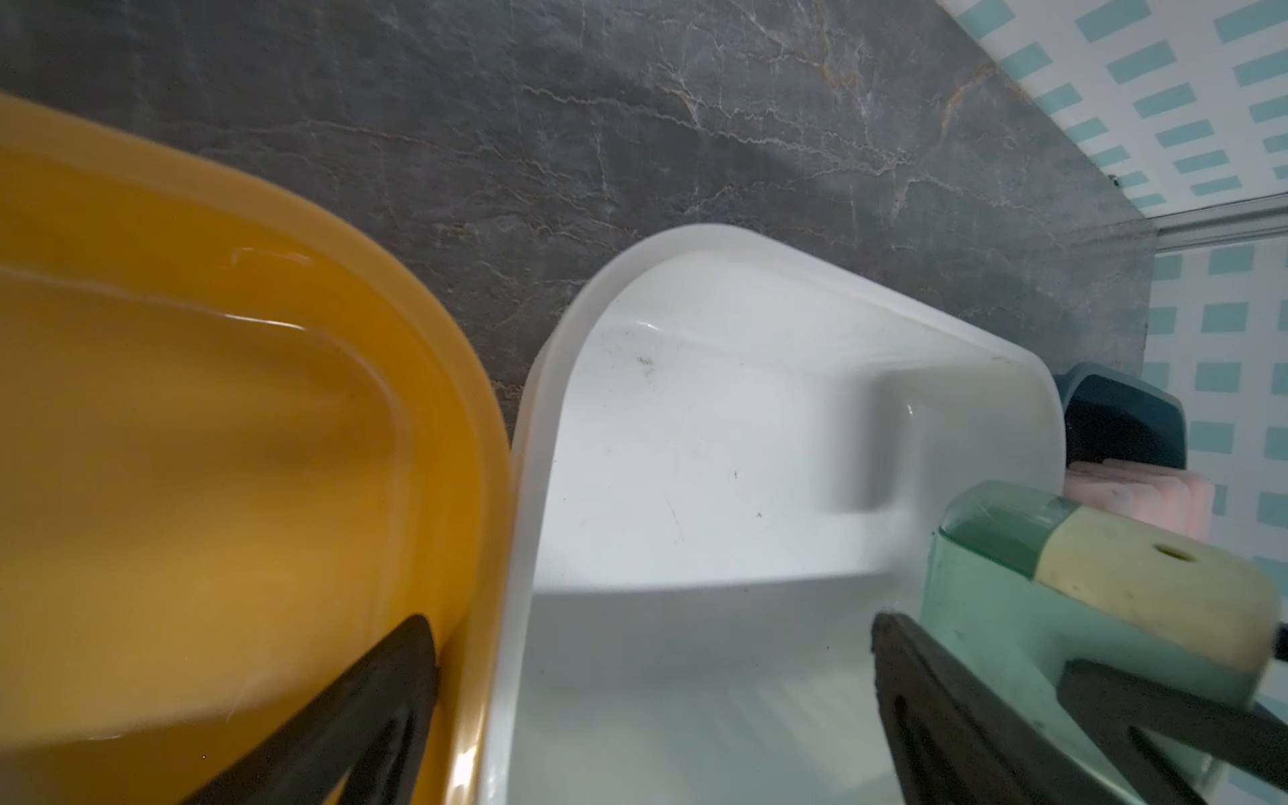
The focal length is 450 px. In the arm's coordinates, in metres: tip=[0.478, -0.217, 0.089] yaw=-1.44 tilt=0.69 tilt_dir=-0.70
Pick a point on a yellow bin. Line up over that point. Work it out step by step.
Yellow bin: pixel (257, 481)
Going straight down, the gripper lands at: (545, 545)
Offset right in the image ≈ -0.075 m
Offset up in the image ≈ 0.029 m
Image right, in the arm's axes = (cos(yaw), sin(yaw)) = (cos(-1.44), sin(-1.44)) = (0.130, -0.991)
Image up, in the arm's axes = (-sin(yaw), cos(yaw)) = (0.991, 0.130)
Move = offset right × image right + offset up × image up = -0.075 × (0.130, -0.991) + 0.029 × (0.991, 0.130) = (0.019, 0.078) m
New position = tip + move = (0.478, -0.217) + (0.019, 0.078) = (0.497, -0.139) m
Distance to move = √(0.019² + 0.078²) = 0.080 m
Lined up before moving (within 0.02 m)? 0.080 ≥ 0.02, so no
